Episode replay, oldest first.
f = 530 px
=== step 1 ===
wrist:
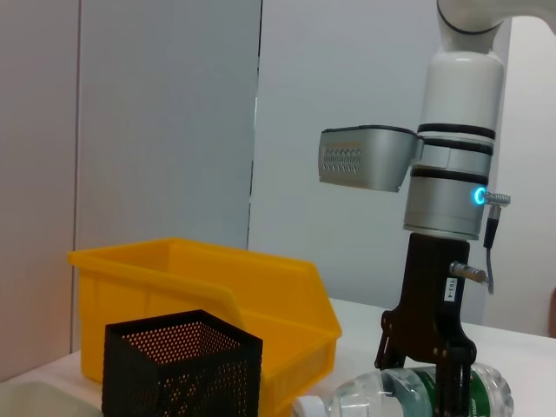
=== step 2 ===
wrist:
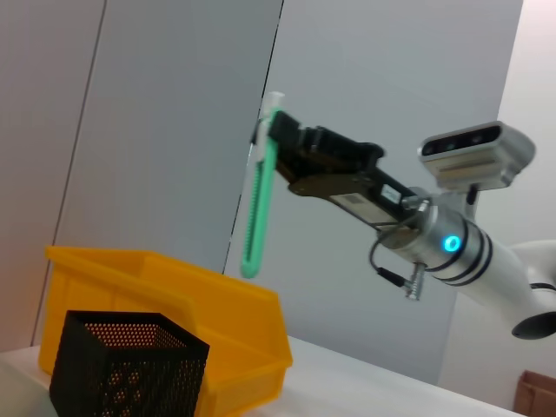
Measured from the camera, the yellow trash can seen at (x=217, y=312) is 0.55 m away.
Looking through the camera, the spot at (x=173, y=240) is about 0.78 m away.
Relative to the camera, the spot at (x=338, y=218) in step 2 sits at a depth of 0.92 m.
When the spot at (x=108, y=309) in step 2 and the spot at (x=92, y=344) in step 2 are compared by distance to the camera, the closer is the spot at (x=92, y=344) in step 2.
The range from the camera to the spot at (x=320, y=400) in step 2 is 0.60 m.
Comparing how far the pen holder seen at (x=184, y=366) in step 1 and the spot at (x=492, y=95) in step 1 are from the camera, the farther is the spot at (x=492, y=95) in step 1.
